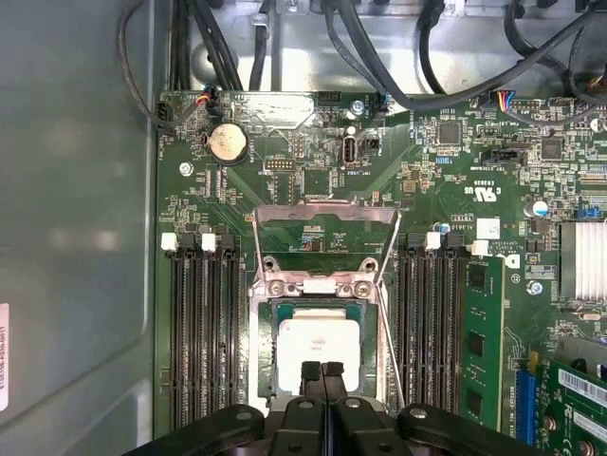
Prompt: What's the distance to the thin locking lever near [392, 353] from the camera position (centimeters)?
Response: 20 cm

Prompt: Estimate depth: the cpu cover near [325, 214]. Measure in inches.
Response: 8 in

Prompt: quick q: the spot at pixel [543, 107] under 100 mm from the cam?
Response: no

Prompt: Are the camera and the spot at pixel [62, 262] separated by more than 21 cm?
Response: no

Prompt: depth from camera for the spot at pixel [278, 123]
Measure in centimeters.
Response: 21 cm

